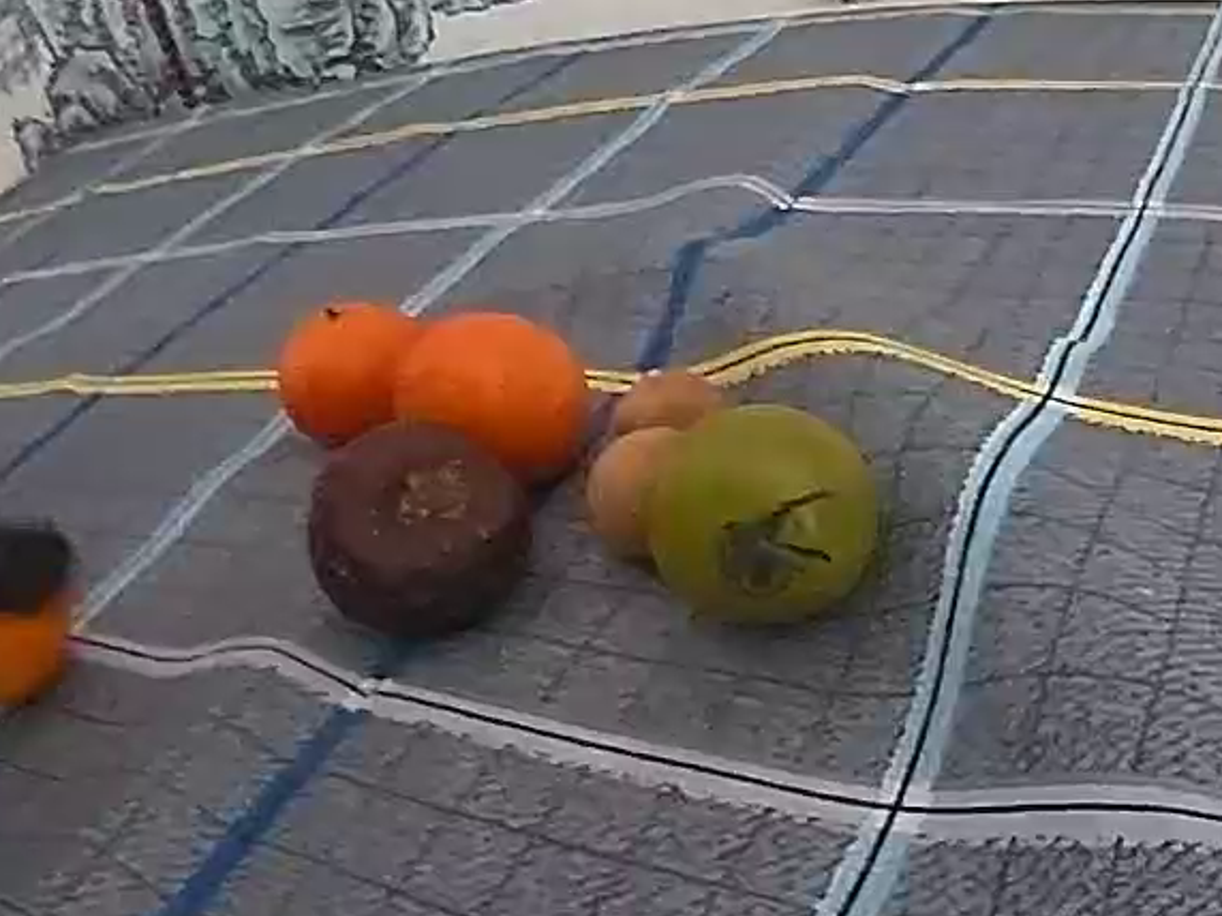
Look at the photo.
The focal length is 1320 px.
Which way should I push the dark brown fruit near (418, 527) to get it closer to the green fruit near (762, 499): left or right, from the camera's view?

Right.

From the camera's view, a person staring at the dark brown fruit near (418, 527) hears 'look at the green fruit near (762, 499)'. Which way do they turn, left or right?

Right.

